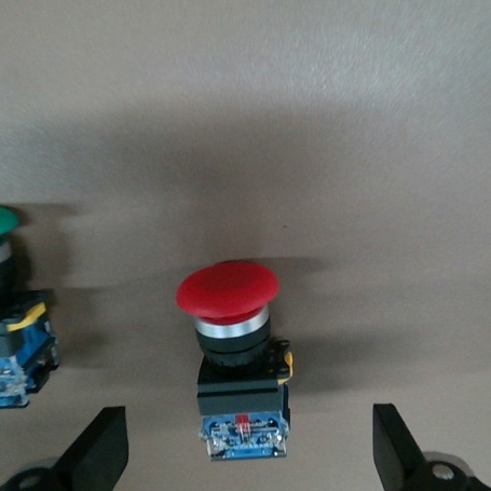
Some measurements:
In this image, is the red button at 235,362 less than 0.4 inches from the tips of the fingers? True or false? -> False.
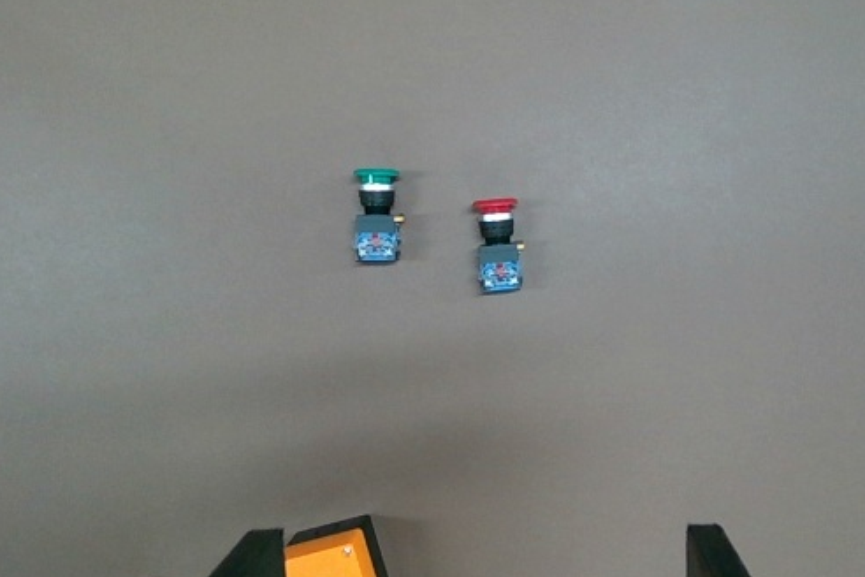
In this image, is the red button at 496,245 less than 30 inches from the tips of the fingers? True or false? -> True.
